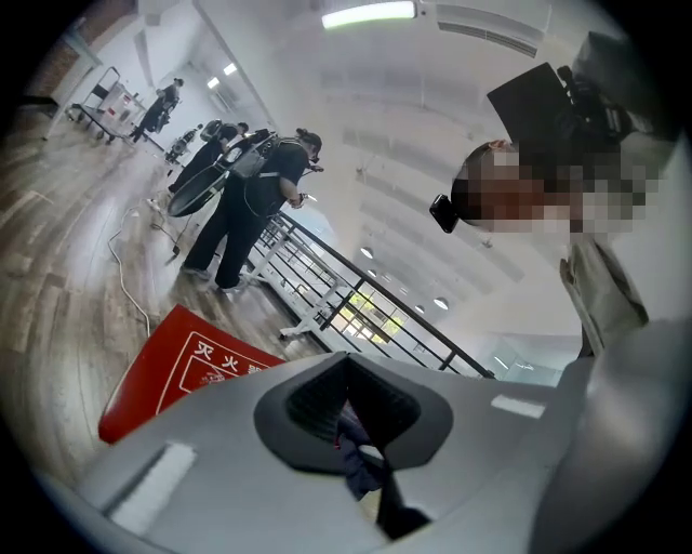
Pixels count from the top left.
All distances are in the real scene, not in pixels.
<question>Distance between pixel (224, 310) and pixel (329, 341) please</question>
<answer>124.0 cm</answer>
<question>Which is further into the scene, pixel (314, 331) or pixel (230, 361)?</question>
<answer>Pixel (314, 331)</answer>
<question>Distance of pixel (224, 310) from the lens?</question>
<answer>105.3 cm</answer>
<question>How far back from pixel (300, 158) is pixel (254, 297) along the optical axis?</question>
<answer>64.7 cm</answer>
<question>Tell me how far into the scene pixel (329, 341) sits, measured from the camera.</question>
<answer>190.9 cm</answer>
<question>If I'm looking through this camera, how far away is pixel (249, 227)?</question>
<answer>107.5 cm</answer>
